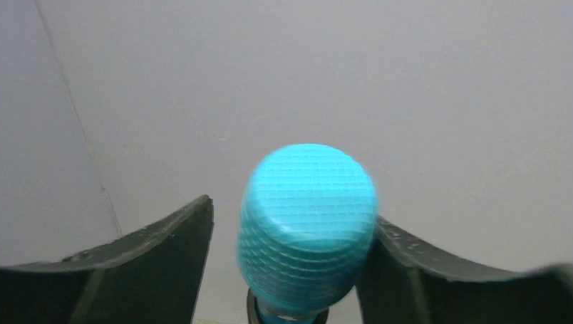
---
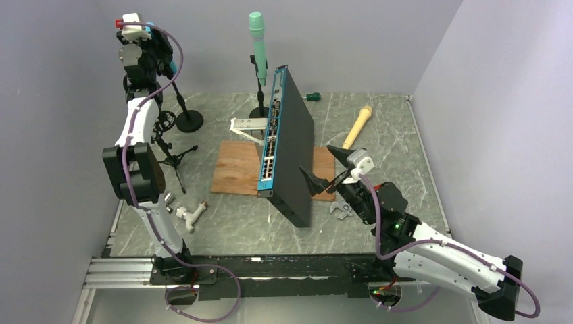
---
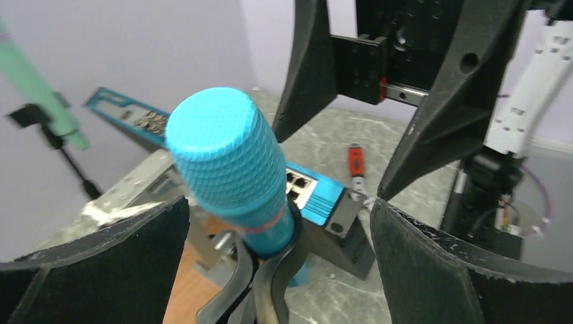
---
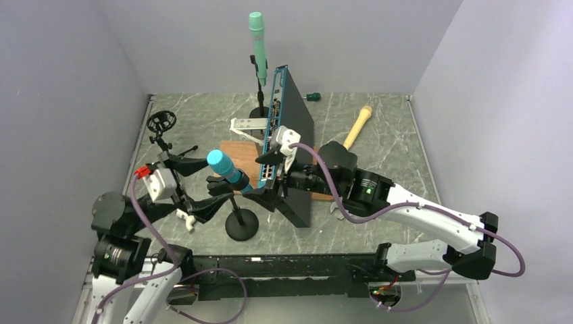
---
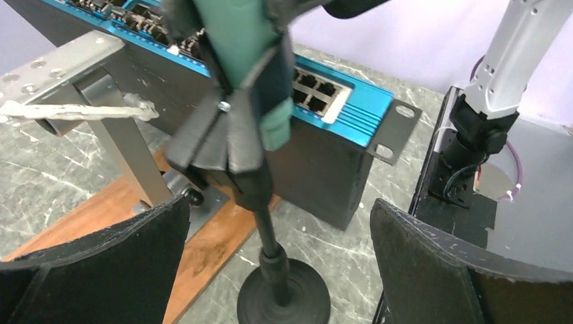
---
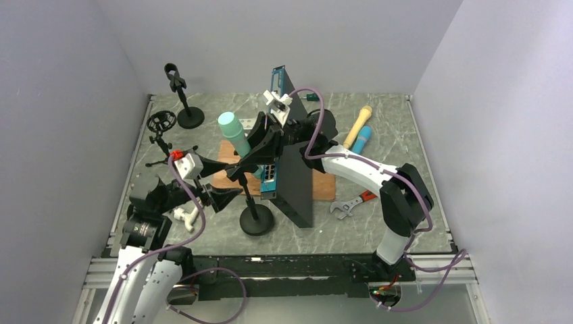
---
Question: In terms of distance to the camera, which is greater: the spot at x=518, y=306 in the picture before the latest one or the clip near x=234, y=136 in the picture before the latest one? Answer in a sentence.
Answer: From the camera's viewpoint, the farther of the spot at x=518, y=306 in the picture before the latest one and the clip near x=234, y=136 in the picture before the latest one is the clip near x=234, y=136 in the picture before the latest one.

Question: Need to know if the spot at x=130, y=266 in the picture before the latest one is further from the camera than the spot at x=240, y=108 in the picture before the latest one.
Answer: No.

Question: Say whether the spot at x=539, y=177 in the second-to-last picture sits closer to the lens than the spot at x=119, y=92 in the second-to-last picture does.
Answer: No.

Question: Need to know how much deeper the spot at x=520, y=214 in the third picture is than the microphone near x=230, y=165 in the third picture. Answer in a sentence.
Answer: The additional distance from the camera to the spot at x=520, y=214 in the third picture, beyond the microphone near x=230, y=165 in the third picture, is 45.9 centimeters.

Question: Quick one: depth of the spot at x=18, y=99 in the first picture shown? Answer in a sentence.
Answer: The estimated depth of the spot at x=18, y=99 in the first picture shown from the camera is 23.1 centimeters.

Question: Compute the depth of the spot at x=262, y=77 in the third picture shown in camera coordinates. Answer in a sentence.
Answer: The distance between the camera and the spot at x=262, y=77 in the third picture shown comes out to 109.0 centimeters.

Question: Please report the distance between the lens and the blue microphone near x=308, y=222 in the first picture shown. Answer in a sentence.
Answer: The distance between the camera and the blue microphone near x=308, y=222 in the first picture shown comes out to 9.0 centimeters.

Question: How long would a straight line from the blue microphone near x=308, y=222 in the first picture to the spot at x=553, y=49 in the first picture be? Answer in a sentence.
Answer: As the crow flies, the blue microphone near x=308, y=222 in the first picture to the spot at x=553, y=49 in the first picture is 25.6 centimeters.

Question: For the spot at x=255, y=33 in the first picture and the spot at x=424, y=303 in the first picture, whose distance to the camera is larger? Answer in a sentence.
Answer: Of the spot at x=255, y=33 in the first picture and the spot at x=424, y=303 in the first picture, the one farther from the camera is the spot at x=255, y=33 in the first picture.

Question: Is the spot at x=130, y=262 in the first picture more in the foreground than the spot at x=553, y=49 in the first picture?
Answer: Yes.

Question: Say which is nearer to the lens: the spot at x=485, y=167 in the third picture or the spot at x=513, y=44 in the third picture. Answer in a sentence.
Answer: Depth-wise, of the spot at x=485, y=167 in the third picture and the spot at x=513, y=44 in the third picture, the nearer is the spot at x=513, y=44 in the third picture.

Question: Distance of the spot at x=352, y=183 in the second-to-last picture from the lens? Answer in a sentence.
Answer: Seen from the camera, the spot at x=352, y=183 in the second-to-last picture lies at a depth of 24.8 centimeters.

